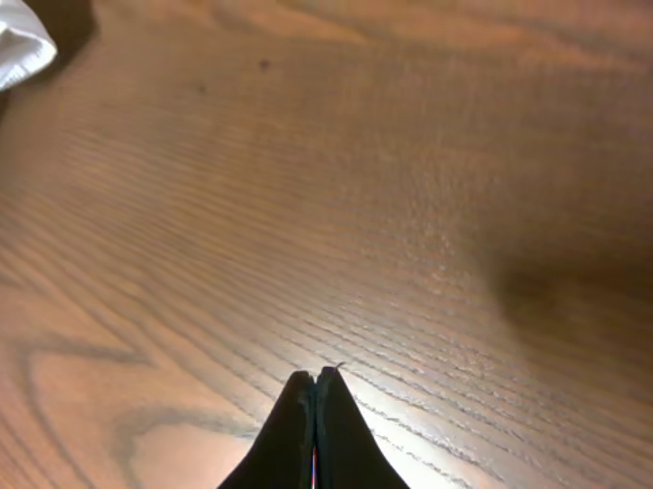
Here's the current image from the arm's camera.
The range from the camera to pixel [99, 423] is 227 mm.
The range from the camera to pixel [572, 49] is 165 mm.
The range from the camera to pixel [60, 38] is 294 mm.
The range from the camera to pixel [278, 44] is 219 mm.
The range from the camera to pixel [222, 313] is 207 mm.
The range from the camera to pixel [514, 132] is 169 mm.
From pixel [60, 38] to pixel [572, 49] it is 310 mm.
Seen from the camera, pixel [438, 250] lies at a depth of 173 mm.
